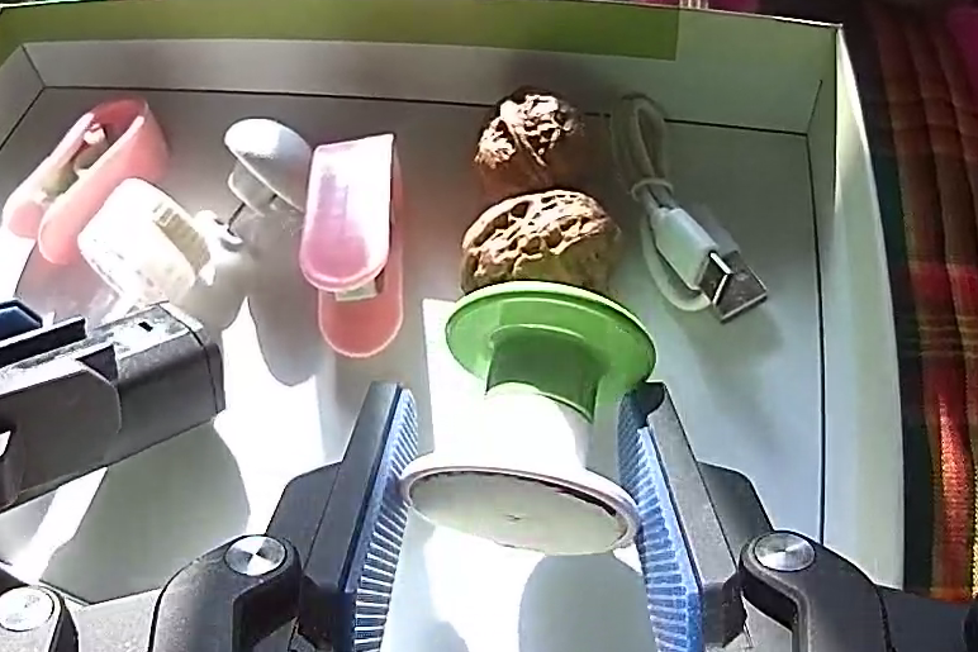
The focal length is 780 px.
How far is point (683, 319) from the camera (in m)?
0.16
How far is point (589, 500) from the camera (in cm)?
9.4
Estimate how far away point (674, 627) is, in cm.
7.6
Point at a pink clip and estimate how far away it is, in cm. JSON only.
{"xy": [356, 180], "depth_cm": 15.7}
